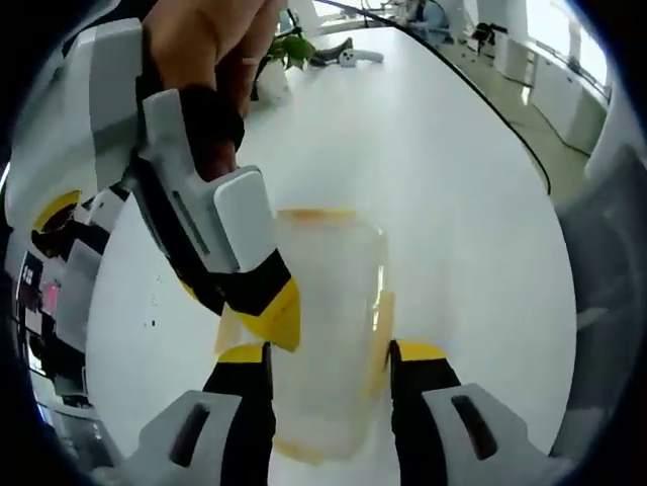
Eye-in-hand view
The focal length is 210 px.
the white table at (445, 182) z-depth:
22.8 centimeters.
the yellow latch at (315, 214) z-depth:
25.5 centimeters.
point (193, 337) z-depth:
22.6 centimeters.
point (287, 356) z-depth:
19.0 centimeters.
